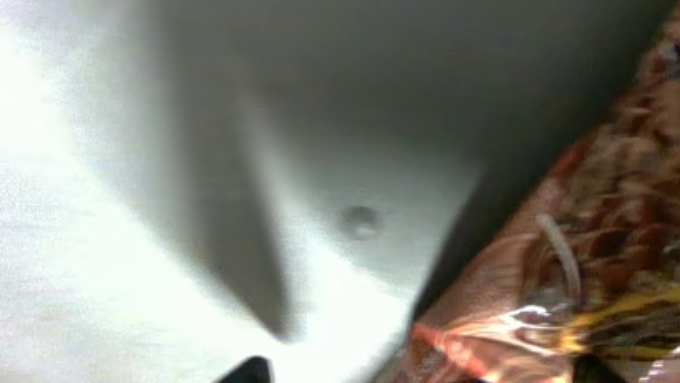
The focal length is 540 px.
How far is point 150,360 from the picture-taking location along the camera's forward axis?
116 mm

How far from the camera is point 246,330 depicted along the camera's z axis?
0.11 meters

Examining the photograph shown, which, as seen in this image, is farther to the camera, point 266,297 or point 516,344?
point 266,297

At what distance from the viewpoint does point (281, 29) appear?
3.12 inches

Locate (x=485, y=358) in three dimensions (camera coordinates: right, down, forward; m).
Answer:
(0.023, 0.027, 0.083)

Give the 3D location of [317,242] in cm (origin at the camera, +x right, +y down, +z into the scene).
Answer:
(-0.3, 0.9, 9.4)

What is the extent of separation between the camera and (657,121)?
2.60 inches

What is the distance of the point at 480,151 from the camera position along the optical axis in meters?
0.08

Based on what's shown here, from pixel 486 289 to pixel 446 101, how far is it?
0.097ft

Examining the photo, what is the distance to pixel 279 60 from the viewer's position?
81 mm

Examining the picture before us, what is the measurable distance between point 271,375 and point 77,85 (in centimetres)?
6.2

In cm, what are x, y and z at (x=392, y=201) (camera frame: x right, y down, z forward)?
(0.9, 0.2, 8.8)

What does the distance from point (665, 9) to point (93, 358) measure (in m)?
0.12

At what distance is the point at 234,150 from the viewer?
90 millimetres

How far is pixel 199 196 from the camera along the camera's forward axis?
95mm

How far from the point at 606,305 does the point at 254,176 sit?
58 millimetres

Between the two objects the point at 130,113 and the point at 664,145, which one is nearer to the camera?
the point at 664,145

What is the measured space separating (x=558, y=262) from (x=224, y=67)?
5.7 cm

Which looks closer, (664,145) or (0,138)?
(664,145)

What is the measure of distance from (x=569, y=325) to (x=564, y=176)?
2.2 centimetres

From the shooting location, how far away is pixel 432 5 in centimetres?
7.3
